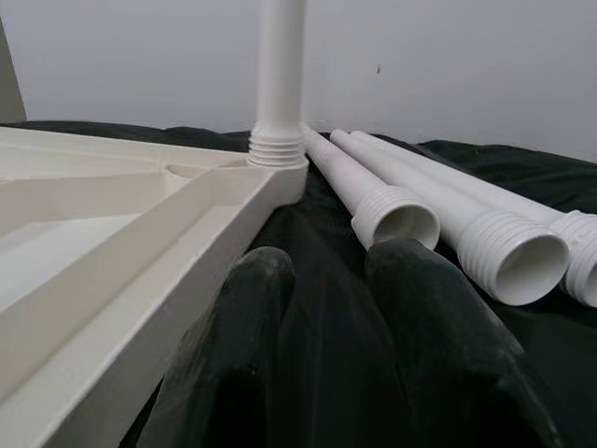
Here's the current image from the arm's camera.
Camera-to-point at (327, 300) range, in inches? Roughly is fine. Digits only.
8

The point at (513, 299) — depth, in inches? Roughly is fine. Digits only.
8

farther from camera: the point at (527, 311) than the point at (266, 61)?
no

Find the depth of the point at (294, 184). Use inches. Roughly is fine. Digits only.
12

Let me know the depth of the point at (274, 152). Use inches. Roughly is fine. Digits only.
12

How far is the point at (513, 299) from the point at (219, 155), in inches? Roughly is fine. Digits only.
10

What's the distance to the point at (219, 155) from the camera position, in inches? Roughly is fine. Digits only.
13

